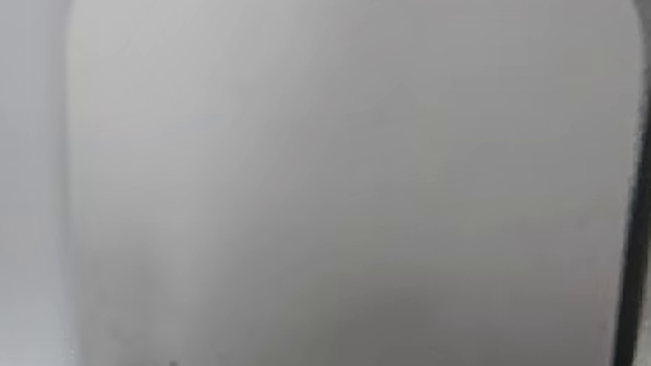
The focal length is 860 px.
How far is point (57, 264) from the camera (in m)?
0.14
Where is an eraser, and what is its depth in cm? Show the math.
Position in the image: (338, 231)
Opposite edges: (78, 300), (616, 300)
Span in pixels = 616 - 78 = 538 px
Physical span ≈ 6.0 cm
Distance from the camera = focal length * physical span / span in pixels = 860 * 6.0 / 538 = 9.6 cm
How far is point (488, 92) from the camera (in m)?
0.09
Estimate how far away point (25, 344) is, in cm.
14.5
